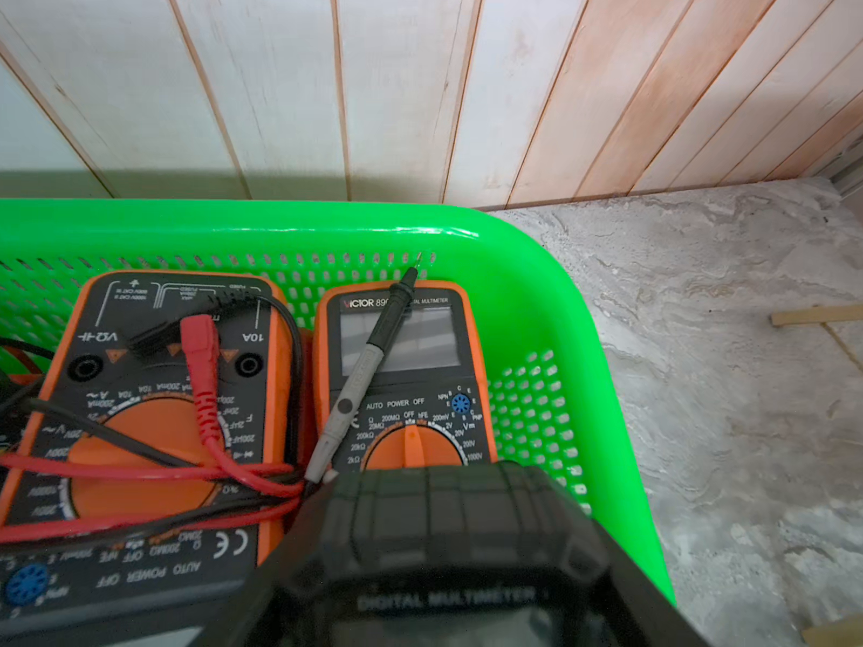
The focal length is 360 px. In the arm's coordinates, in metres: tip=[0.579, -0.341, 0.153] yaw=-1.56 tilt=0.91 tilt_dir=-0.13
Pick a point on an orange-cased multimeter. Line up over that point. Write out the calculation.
Orange-cased multimeter: at (422, 421)
Spot straight below the gripper: (404, 521)
Error right in the picture ≈ 0.000 m
Error up in the picture ≈ 0.038 m
Picture right, in the arm's axes = (cos(yaw), sin(yaw)) = (cos(-1.56), sin(-1.56)) = (0.011, -1.000)
Picture up, in the arm's axes = (-sin(yaw), cos(yaw)) = (1.000, 0.011)
Move = error right × picture right + error up × picture up = 0.000 × (0.011, -1.000) + 0.038 × (1.000, 0.011) = (0.038, 0.000) m
New position = tip + move = (0.579, -0.341) + (0.038, 0.000) = (0.617, -0.341) m
Distance to move = √(0.038² + 0.000²) = 0.038 m
Already lined up (within 0.02 m)? 0.038 ≥ 0.02, so no
